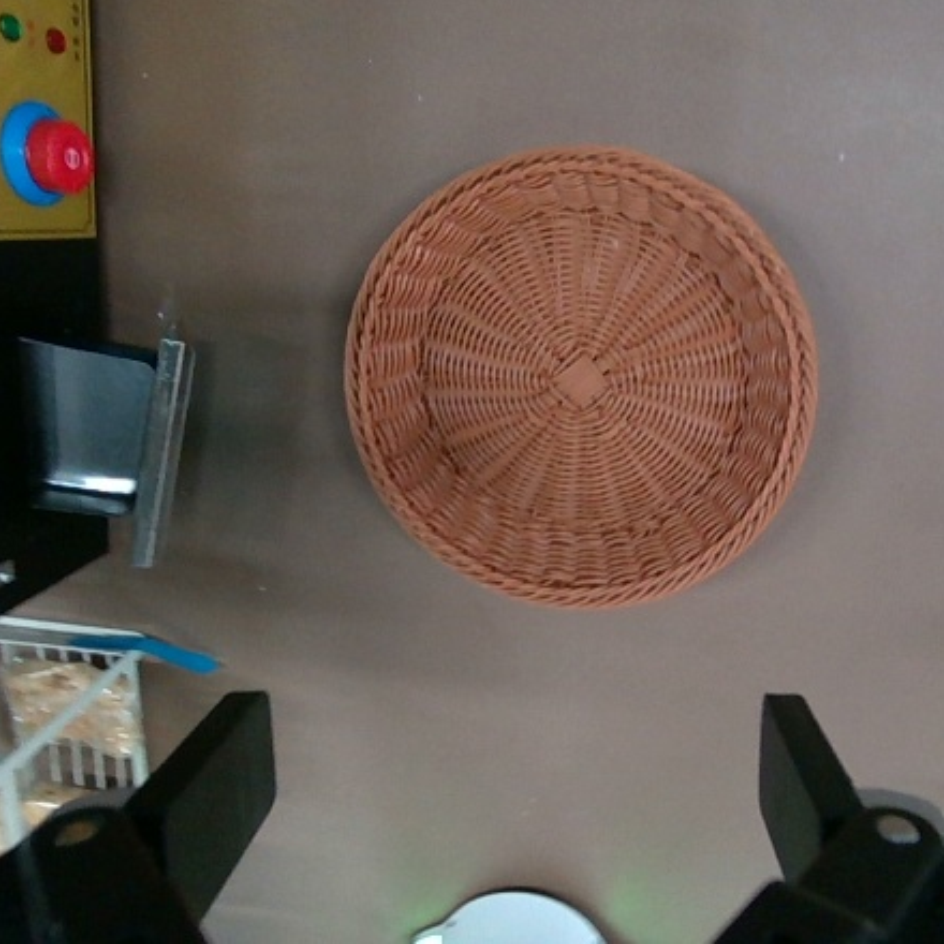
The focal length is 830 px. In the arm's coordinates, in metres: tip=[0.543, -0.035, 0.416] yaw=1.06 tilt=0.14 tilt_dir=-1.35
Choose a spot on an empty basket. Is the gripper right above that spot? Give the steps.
Empty basket: at (580, 376)
Spot straight below the gripper: (627, 362)
Offset right in the picture: about -0.031 m
Offset up in the picture: about -0.010 m
Picture right, in the arm's axes = (cos(yaw), sin(yaw)) = (cos(1.06), sin(1.06)) = (0.489, 0.872)
Picture up, in the arm's axes = (-sin(yaw), cos(yaw)) = (-0.872, 0.489)
Move = offset right * picture right + offset up * picture up = -0.031 * (0.489, 0.872) + (-0.010) * (-0.872, 0.489) = (-0.006, -0.032) m
Goal = tip + move = (0.543, -0.035) + (-0.006, -0.032) = (0.537, -0.067) m
Length of the move = sqrt((-0.006)^2 + (-0.032)^2) = 0.033 m
Lined up (within 0.02 m)? 0.033 >= 0.02, so no
